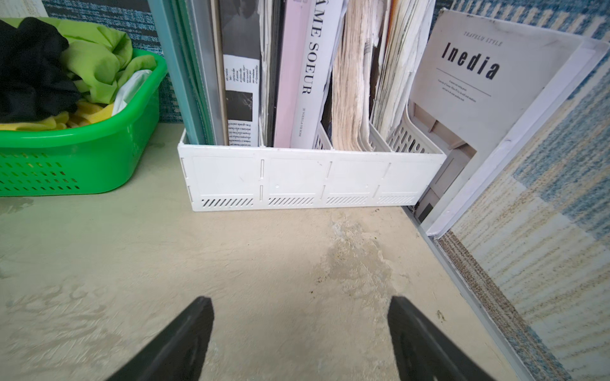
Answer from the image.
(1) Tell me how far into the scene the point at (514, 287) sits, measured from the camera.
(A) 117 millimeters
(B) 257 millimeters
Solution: B
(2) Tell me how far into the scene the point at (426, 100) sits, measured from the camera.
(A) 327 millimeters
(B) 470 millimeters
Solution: A
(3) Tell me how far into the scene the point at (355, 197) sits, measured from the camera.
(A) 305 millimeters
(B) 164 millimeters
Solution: A
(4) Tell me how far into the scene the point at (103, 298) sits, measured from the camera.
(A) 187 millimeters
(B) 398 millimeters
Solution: A
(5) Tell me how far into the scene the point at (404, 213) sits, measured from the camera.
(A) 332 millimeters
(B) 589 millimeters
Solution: A
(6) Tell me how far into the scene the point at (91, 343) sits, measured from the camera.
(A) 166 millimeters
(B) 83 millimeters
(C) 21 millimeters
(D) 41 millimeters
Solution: A
